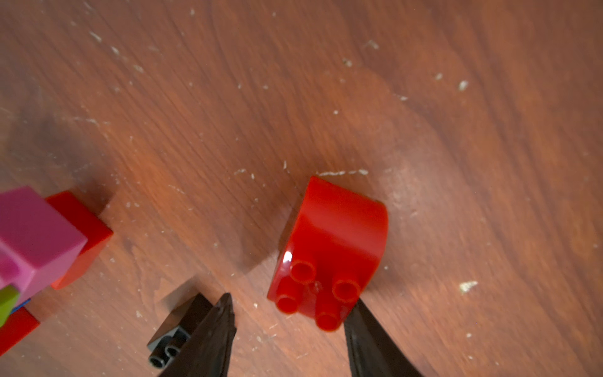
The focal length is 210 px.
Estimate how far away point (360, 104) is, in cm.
7.7
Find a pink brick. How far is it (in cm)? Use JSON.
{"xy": [42, 244], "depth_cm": 8.5}
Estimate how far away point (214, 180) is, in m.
0.10
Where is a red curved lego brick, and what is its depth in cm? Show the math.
Pixel: (329, 258)
Edges: (307, 315), (355, 193)
Span in pixels = sqrt((355 - 307)^2 + (315 - 193)^2) = 131 px
True span ≈ 5.0 cm
Distance = focal length * true span / span in pixels = 210 * 5.0 / 131 = 8.0 cm
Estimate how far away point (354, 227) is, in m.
0.07
